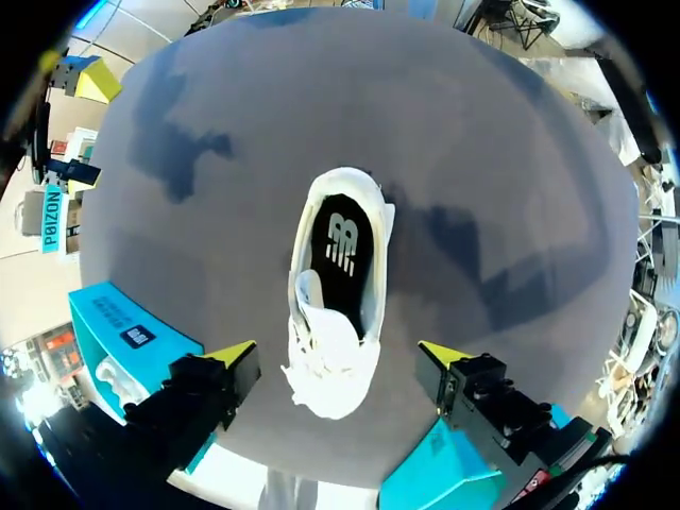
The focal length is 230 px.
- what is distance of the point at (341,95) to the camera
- Approximately 233 millimetres.
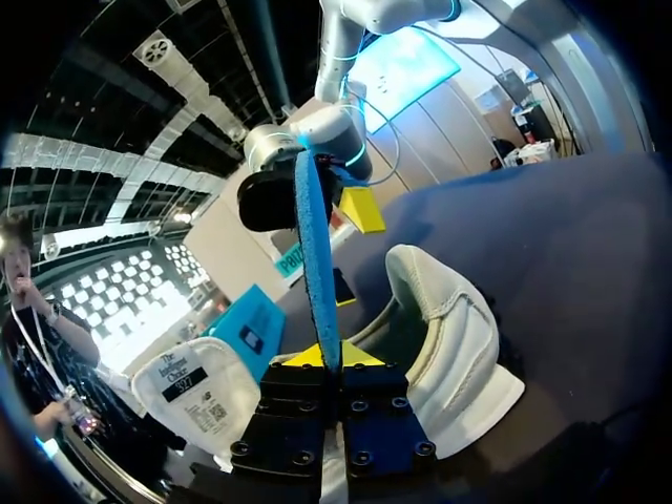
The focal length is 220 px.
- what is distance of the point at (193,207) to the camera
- Approximately 6388 millimetres.
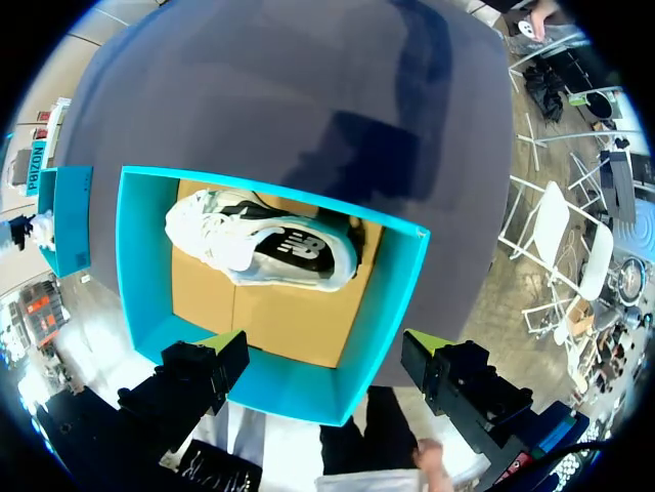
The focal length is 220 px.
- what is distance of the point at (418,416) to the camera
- Approximately 1484 millimetres.
